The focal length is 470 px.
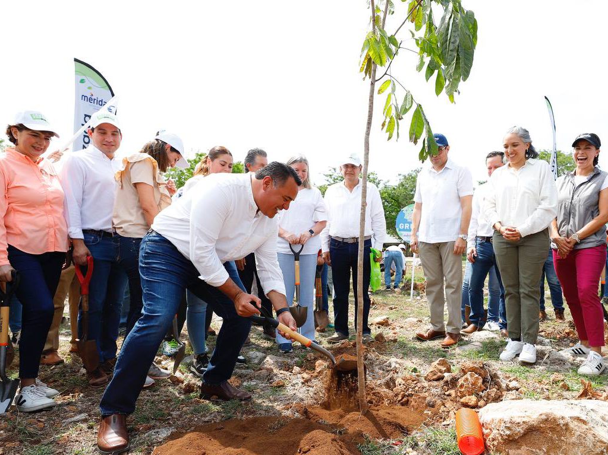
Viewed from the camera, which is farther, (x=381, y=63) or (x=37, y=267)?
(x=37, y=267)

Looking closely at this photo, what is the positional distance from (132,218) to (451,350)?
3481 mm

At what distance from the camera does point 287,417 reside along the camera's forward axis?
10.6 ft

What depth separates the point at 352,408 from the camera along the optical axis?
354 cm

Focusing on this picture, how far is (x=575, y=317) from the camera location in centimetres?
458

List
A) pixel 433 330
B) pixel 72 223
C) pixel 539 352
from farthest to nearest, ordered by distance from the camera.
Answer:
pixel 433 330
pixel 539 352
pixel 72 223

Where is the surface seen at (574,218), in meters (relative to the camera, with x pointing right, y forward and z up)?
(2.56, 4.43, 0.09)

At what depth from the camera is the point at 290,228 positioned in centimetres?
521

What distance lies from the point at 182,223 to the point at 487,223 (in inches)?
163

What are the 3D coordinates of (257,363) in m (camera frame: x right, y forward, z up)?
(-0.46, 4.63, -1.34)

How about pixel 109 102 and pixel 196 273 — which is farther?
pixel 109 102

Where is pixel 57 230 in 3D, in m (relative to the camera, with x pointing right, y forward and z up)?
(-1.90, 3.61, -0.02)

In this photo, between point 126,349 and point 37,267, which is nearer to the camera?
point 126,349

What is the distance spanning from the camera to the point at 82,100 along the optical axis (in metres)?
7.33

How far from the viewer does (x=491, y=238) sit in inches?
232

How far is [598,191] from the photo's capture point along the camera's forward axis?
4321 millimetres

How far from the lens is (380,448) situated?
2.77 metres

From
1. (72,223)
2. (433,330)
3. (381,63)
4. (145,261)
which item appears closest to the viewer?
(381,63)

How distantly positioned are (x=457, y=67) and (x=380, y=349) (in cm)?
341

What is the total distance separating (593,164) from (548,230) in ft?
2.46

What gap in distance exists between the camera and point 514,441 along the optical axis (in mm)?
2537

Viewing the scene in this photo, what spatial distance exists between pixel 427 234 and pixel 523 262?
1.12m

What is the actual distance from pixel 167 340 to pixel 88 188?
169 cm
